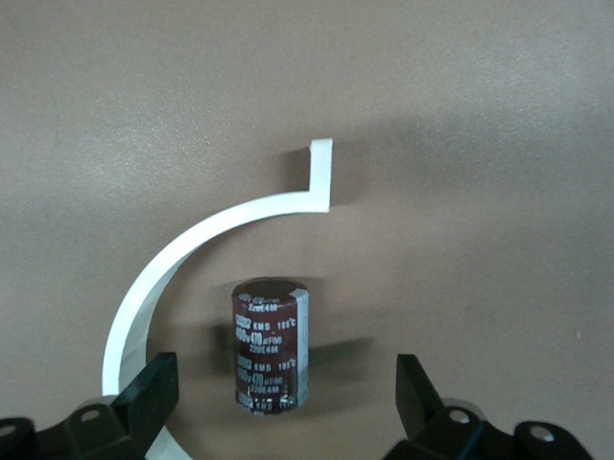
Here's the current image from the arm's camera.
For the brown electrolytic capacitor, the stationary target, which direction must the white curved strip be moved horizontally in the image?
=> right
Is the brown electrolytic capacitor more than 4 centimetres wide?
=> nope
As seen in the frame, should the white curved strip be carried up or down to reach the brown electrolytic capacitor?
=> down
